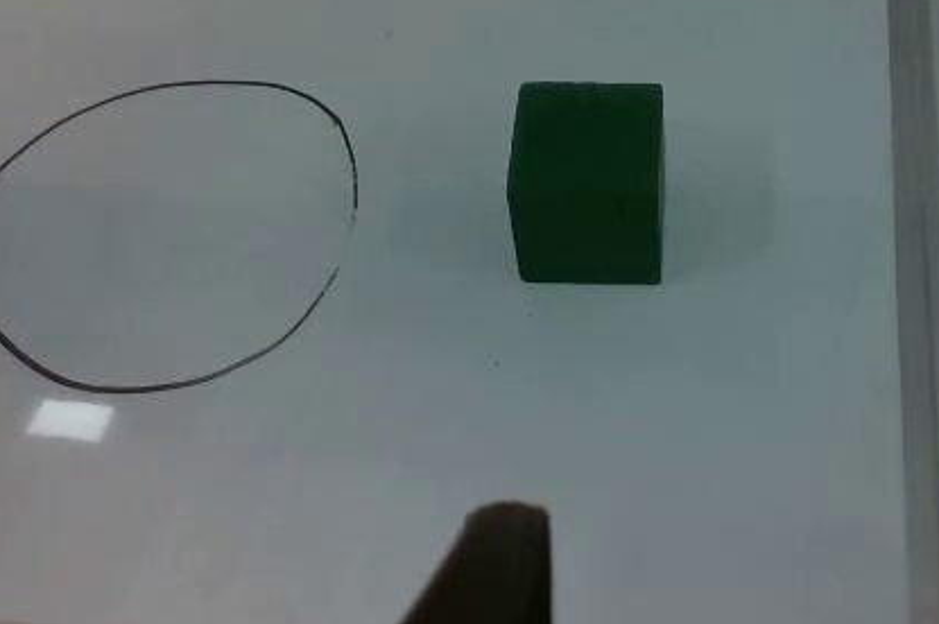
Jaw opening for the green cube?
0.049 m.

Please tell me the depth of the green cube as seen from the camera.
0.438 m.

